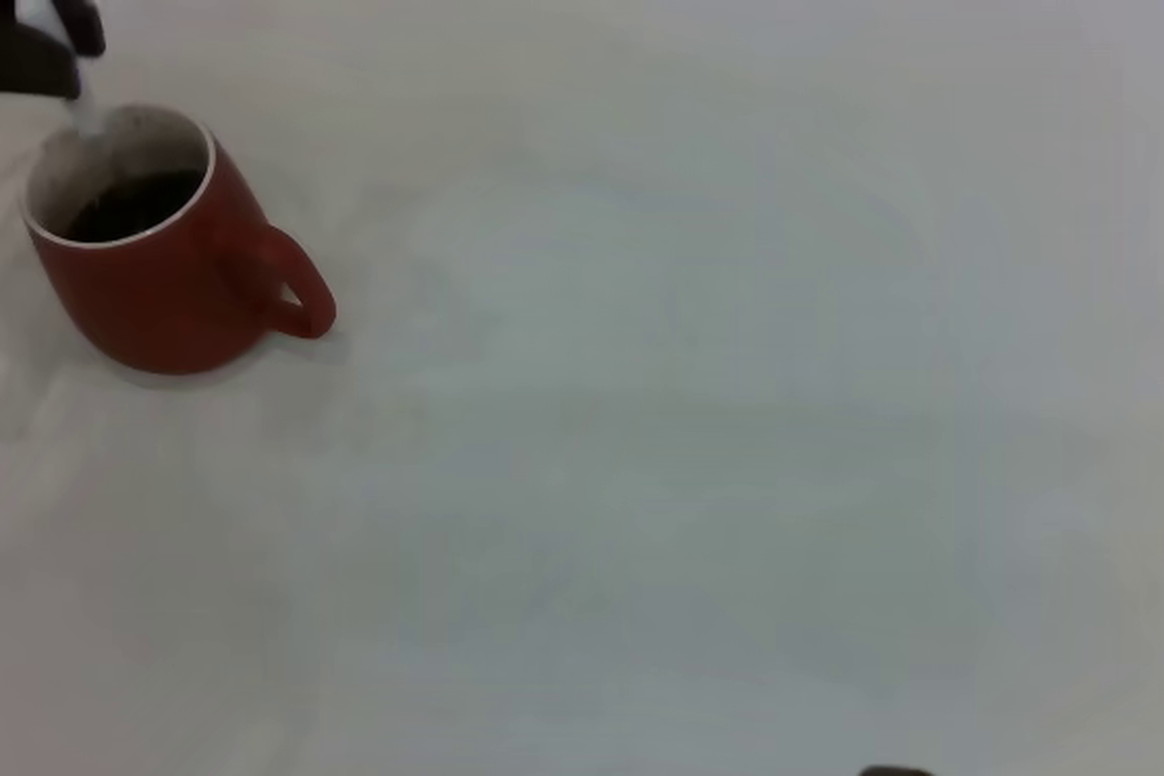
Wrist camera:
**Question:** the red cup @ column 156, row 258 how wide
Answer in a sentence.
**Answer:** Measured across, the red cup @ column 156, row 258 comes to 10 cm.

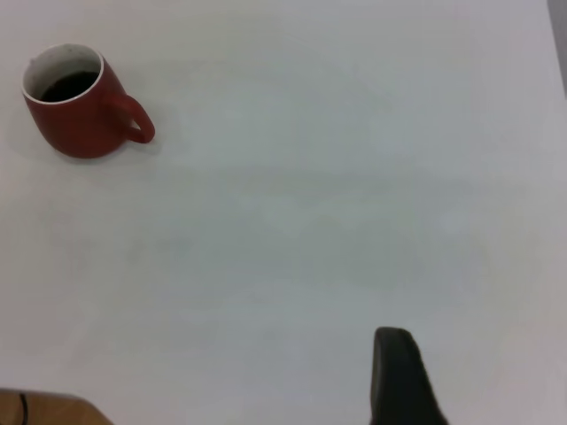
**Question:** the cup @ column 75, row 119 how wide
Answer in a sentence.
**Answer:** Measured across, the cup @ column 75, row 119 comes to 10 cm.

